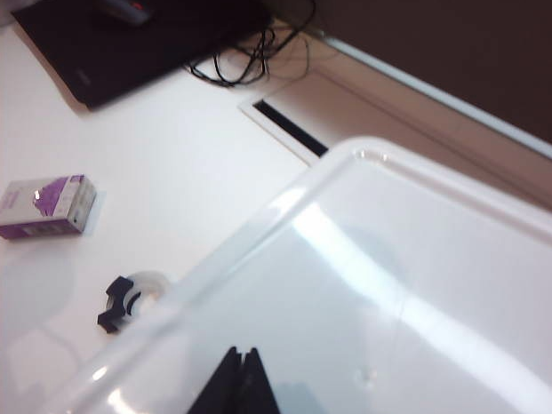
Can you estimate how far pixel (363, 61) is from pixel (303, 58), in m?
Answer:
They're about 0.075 m apart.
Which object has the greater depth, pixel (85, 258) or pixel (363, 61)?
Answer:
It's pixel (363, 61).
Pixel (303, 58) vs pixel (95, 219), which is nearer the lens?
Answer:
That's pixel (95, 219).
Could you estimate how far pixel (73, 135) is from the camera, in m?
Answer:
I'd estimate 0.472 m.
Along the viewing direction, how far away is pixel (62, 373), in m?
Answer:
0.291 m, roughly.
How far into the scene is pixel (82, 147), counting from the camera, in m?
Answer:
0.457 m.
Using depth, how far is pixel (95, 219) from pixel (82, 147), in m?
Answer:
About 0.118 m.
